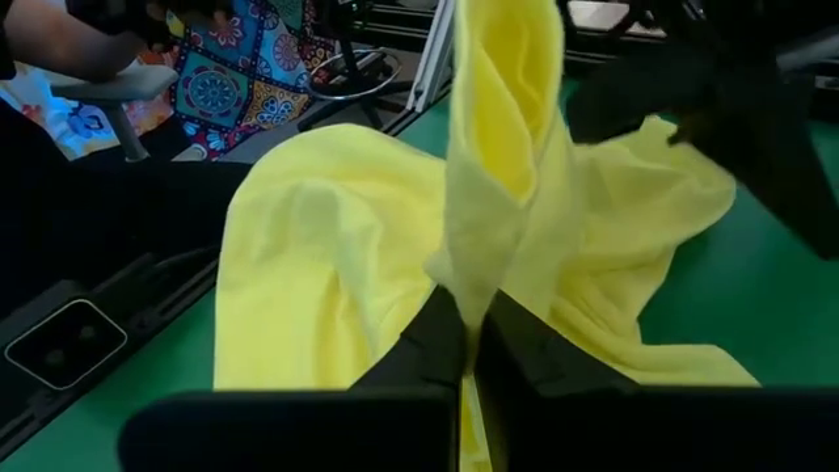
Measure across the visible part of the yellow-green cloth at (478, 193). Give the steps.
Actual span ~ 31.8 cm
Edge pixels: (236, 195), (734, 191)
Span in the image = sqrt((734 - 236)**2 + (195 - 191)**2) = 498 px
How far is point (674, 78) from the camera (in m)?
0.154
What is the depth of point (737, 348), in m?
0.204
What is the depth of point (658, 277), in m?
0.231
